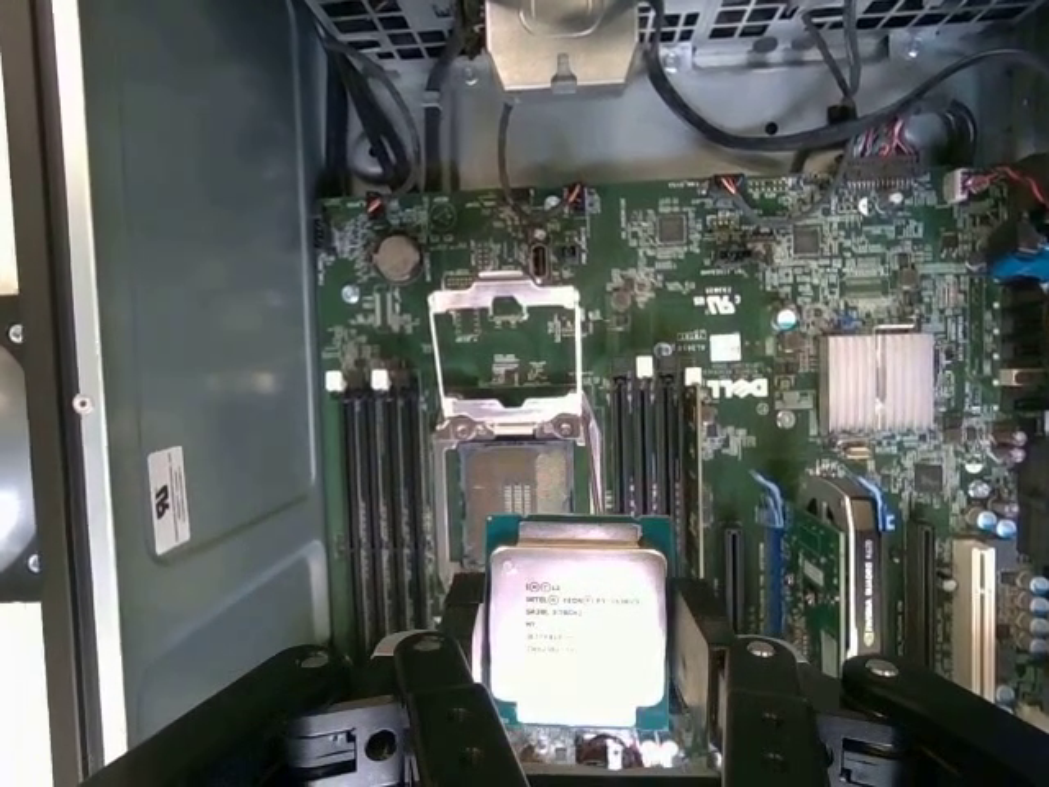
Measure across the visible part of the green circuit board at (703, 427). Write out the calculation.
Physical size ≈ 29.9 cm
Endpoints: (325, 436), (998, 420)
Size in pixels = √((998 - 325)² + (436 - 420)²) = 673 px
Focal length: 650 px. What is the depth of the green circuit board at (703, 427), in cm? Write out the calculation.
Depth = focal length · physical size / size in pixels = 650 · 29.9 / 673 = 28.9 cm
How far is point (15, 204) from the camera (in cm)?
14.7
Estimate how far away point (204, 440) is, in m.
0.209
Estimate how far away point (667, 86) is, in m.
0.276
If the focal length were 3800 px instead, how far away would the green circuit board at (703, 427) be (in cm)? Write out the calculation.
Depth = focal length · physical size / size in pixels = 3800 · 29.9 / 673 = 168.8 cm
